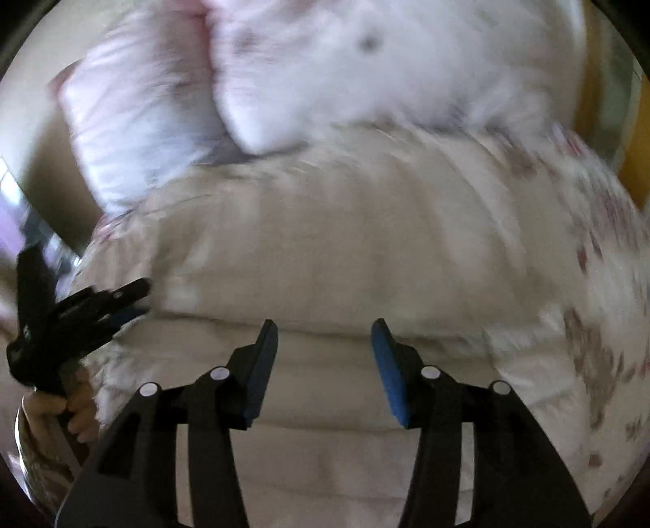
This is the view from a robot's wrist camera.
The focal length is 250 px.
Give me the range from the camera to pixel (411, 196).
8.5 inches
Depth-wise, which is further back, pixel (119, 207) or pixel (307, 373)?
pixel (119, 207)
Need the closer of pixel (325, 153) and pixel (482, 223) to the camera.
pixel (482, 223)
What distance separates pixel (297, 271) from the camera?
7.7 inches
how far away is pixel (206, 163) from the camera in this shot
12.8 inches
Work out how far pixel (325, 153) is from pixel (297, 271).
6.1 inches
